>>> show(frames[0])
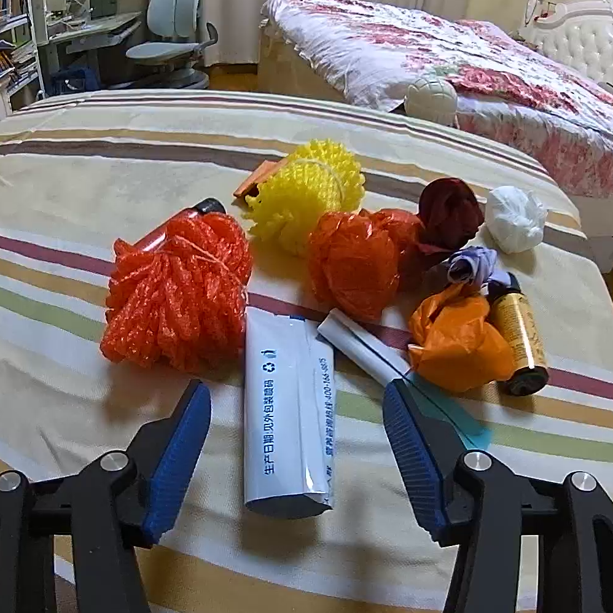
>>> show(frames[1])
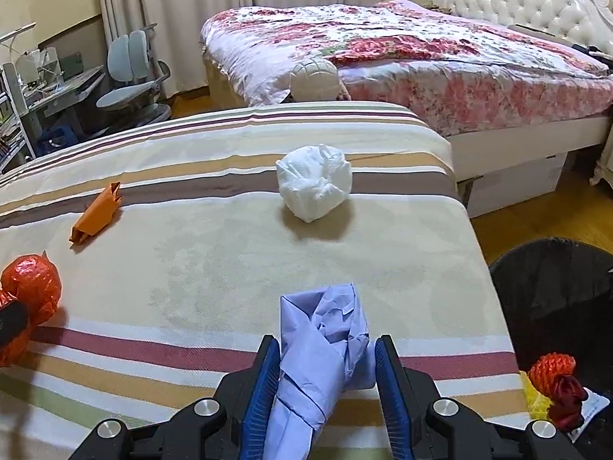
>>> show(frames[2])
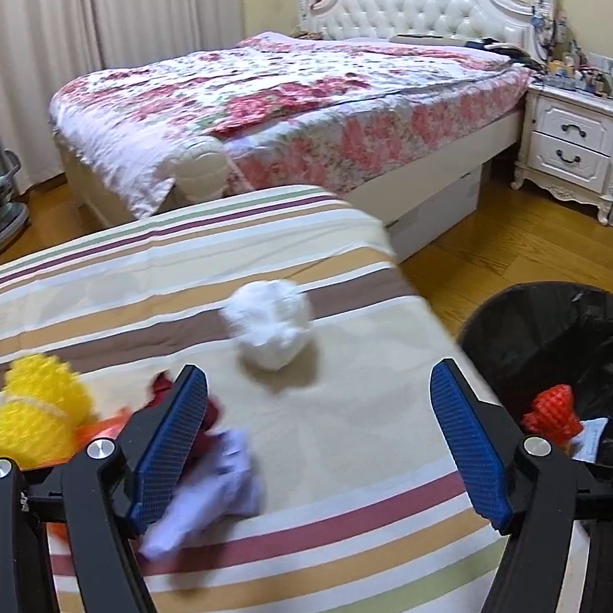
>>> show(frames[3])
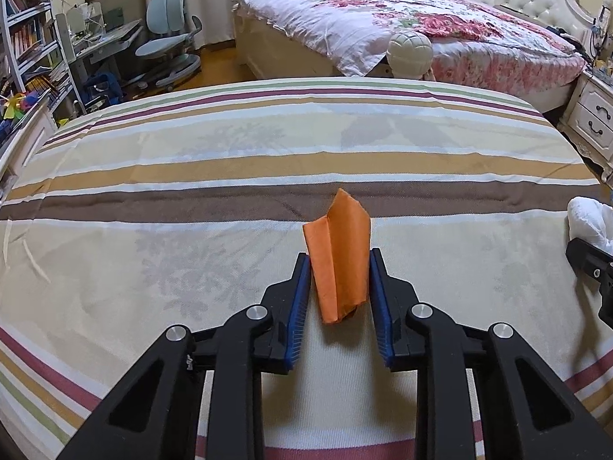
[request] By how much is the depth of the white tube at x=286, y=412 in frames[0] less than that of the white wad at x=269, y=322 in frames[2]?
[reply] 78 mm.
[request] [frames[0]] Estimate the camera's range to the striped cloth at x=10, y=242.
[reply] About 216 mm.
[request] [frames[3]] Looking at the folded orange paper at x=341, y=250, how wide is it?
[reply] About 26 mm.
